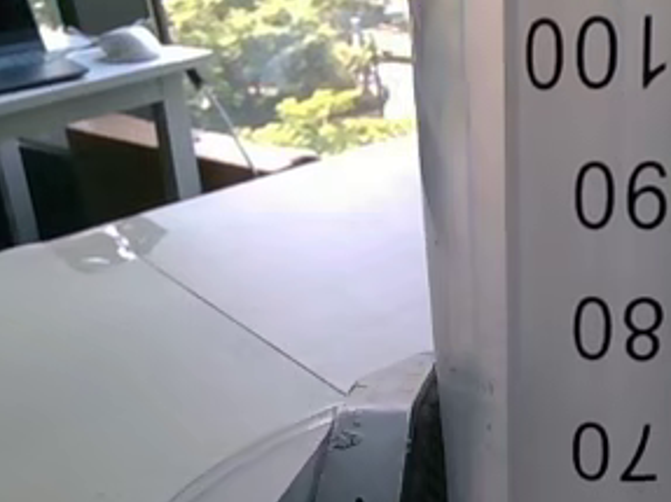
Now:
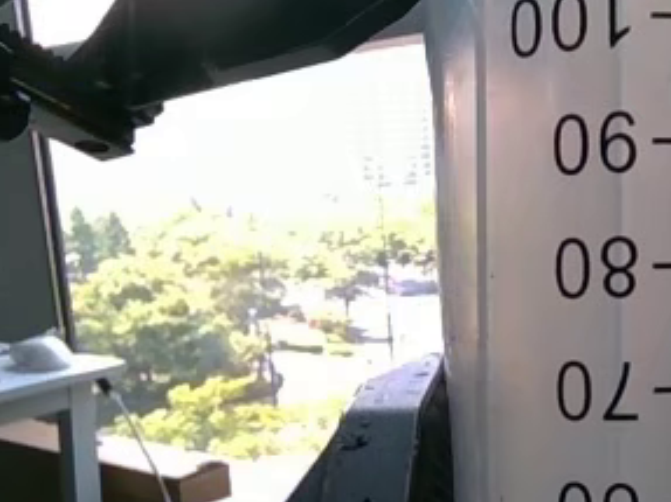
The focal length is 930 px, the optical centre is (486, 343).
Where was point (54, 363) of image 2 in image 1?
[144, 53]
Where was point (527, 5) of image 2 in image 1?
moved
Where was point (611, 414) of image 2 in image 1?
moved
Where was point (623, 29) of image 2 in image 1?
moved
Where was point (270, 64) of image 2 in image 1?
out of view
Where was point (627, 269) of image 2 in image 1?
moved
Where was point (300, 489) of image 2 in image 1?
on the gripper
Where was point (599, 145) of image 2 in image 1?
moved
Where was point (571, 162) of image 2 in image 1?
moved
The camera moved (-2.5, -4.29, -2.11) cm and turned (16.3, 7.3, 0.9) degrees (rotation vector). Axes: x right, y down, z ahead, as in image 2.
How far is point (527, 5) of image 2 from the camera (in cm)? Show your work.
In image 1: it moved, so can't triangulate
Estimated depth ≈ 7.1 cm
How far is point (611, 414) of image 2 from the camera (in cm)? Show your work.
In image 1: it moved, so can't triangulate
Estimated depth ≈ 7.3 cm
